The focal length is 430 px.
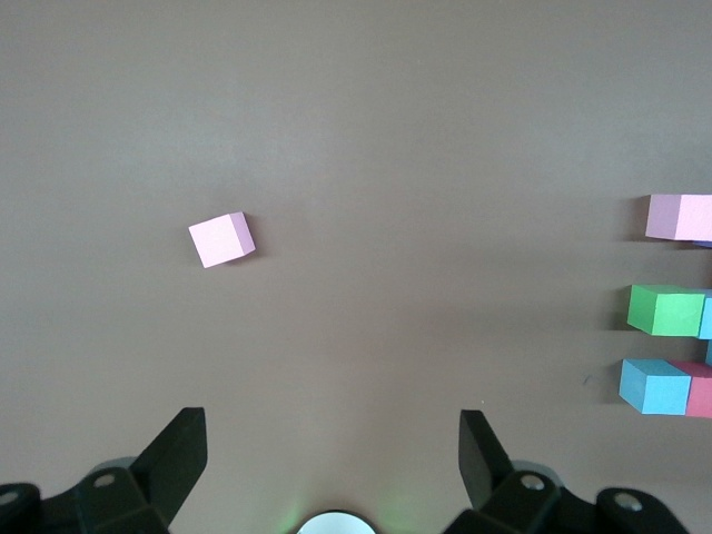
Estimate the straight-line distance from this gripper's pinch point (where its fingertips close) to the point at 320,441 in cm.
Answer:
58.1

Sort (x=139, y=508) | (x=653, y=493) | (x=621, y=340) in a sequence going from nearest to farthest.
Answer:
(x=139, y=508) → (x=621, y=340) → (x=653, y=493)

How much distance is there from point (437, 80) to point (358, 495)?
66.0 centimetres

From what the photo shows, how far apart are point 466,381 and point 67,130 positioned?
707 millimetres

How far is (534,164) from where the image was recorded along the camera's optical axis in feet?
1.993

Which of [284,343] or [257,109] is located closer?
[257,109]

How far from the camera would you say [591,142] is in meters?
0.599

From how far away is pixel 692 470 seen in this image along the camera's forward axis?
68.3 centimetres

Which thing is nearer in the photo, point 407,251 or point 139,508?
point 139,508

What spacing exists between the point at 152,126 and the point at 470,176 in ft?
1.519

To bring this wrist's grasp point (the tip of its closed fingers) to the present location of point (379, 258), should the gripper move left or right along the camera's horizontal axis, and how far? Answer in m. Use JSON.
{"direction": "right", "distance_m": 0.041}

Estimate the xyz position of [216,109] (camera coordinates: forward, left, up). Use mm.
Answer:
(613, 204, 231)

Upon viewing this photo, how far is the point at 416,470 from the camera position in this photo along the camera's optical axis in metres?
0.704

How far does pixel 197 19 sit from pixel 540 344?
682mm

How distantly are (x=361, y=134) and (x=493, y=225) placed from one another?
0.231 metres

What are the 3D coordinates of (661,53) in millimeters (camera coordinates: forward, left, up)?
(575, -406, 293)

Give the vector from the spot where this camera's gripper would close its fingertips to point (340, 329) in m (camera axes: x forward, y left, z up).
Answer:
(0.501, 0.018, -0.027)

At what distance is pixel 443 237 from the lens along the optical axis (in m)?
0.632

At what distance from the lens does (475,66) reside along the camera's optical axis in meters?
0.587

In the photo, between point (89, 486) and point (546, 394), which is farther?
point (546, 394)

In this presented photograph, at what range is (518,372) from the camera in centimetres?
66.5

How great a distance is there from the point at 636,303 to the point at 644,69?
32.3 cm

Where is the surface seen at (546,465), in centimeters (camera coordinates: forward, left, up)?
(69.2, -30.3, -31.4)

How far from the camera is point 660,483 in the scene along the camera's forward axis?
69.0 centimetres

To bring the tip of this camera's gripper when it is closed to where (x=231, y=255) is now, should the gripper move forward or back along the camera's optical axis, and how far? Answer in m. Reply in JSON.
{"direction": "forward", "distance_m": 0.424}

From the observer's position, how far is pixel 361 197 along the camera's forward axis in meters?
0.626

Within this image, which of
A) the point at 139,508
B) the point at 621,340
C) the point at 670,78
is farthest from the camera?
the point at 621,340
